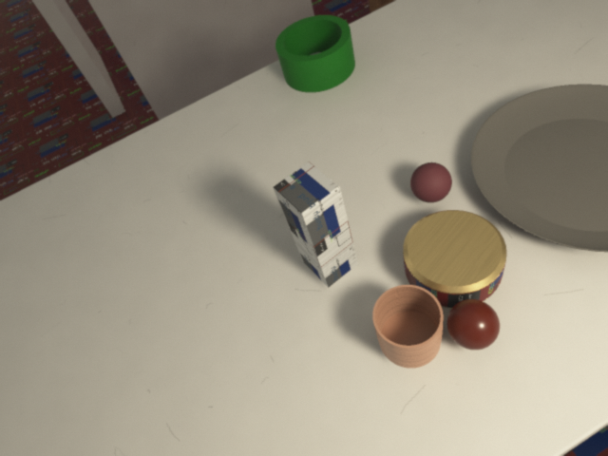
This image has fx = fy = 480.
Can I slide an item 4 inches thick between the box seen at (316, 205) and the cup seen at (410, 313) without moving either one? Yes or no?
No.
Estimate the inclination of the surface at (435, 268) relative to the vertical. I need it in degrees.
About 90 degrees.
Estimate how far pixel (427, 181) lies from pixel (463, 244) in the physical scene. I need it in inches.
About 3 inches.
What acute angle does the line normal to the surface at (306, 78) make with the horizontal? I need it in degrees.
About 0 degrees.
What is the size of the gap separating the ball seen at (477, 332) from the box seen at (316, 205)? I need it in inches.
About 4 inches.
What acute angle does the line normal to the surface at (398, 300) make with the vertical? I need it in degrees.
About 89 degrees.
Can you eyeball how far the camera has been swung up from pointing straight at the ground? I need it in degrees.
About 38 degrees.
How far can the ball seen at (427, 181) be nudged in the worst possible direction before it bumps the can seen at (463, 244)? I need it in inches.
About 1 inch.
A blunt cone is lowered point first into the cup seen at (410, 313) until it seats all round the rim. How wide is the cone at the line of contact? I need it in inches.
About 2 inches.
